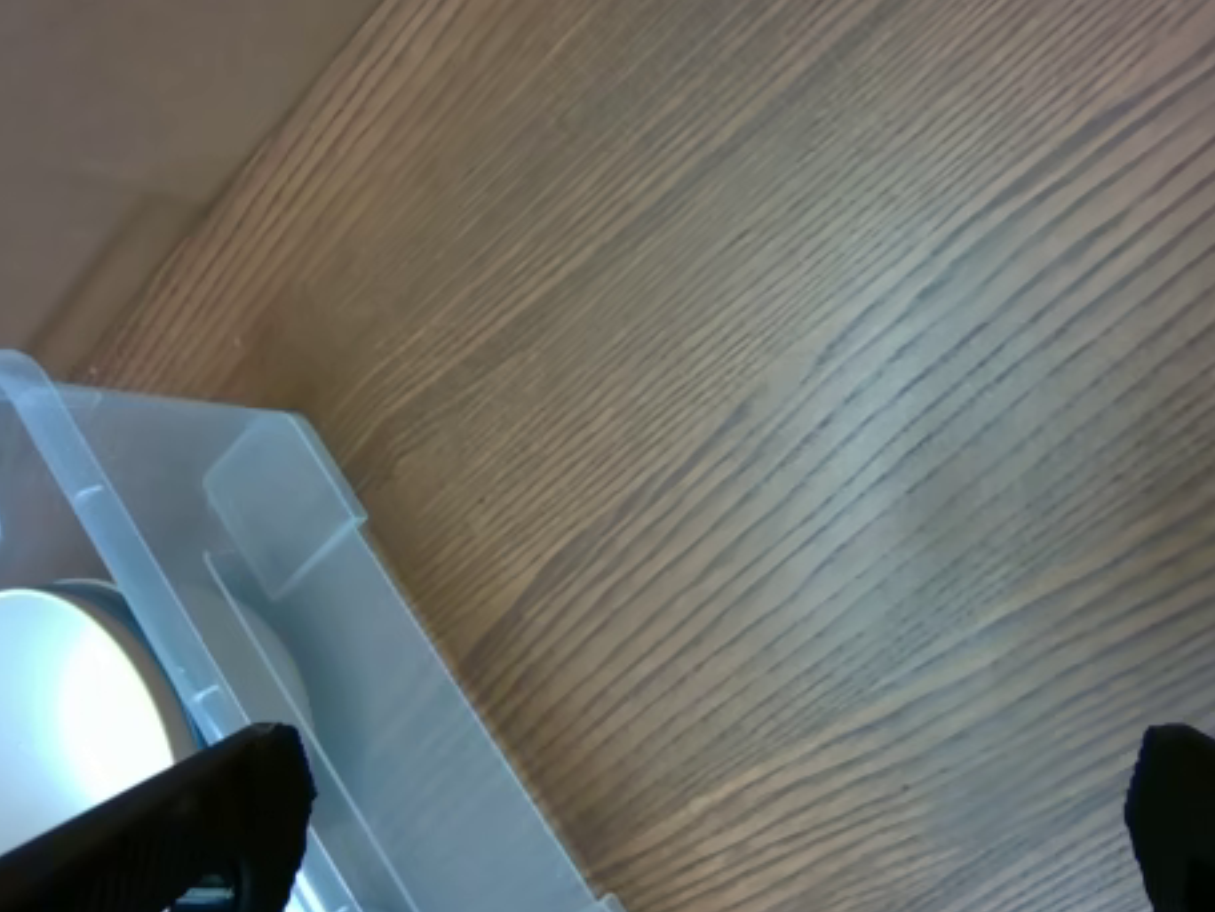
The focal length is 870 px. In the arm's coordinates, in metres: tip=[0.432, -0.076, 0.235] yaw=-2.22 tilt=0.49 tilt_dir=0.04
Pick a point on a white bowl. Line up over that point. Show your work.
White bowl: at (49, 726)
Going straight down, the gripper lands at: (918, 520)
Error right in the image ≈ -0.372 m
Error up in the image ≈ -0.104 m
Image right, in the arm's axes = (cos(yaw), sin(yaw)) = (cos(-2.22), sin(-2.22)) = (-0.605, -0.797)
Image up, in the arm's axes = (-sin(yaw), cos(yaw)) = (0.797, -0.605)
Move = error right × image right + error up × image up = -0.372 × (-0.605, -0.797) + (-0.104) × (0.797, -0.605) = (0.142, 0.359) m
New position = tip + move = (0.432, -0.076) + (0.142, 0.359) = (0.574, 0.283) m
Distance to move = √(0.142² + 0.359²) = 0.386 m
Already lined up (within 0.02 m)? 0.386 ≥ 0.02, so no
